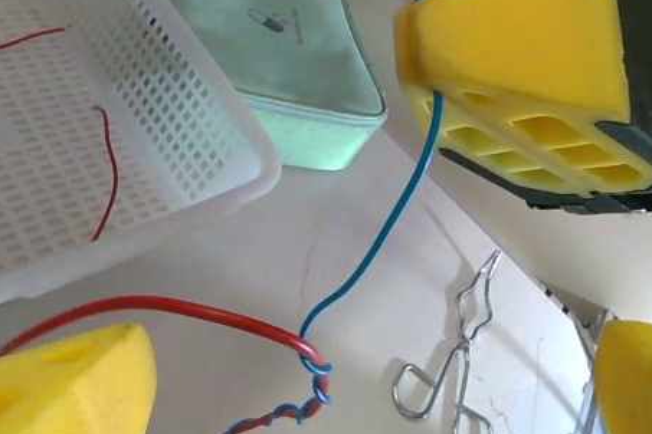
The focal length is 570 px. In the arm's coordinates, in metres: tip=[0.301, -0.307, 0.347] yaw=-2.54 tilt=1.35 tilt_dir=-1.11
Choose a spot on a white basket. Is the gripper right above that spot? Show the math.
White basket: pixel (7, 170)
Going straight down, the gripper lands: below the image
Error right in the image ≈ -0.129 m
Error up in the image ≈ 0.254 m
Image right, in the arm's axes = (cos(yaw), sin(yaw)) = (cos(-2.54), sin(-2.54)) = (-0.824, -0.566)
Image up, in the arm's axes = (-sin(yaw), cos(yaw)) = (0.566, -0.824)
Move = error right * image right + error up * image up = -0.129 * (-0.824, -0.566) + 0.254 * (0.566, -0.824) = (0.250, -0.136) m
Goal = tip + move = (0.301, -0.307) + (0.250, -0.136) = (0.551, -0.443) m
Length of the move = sqrt(0.250^2 + (-0.136)^2) = 0.285 m
Lined up (within 0.02 m)? 0.285 >= 0.02, so no
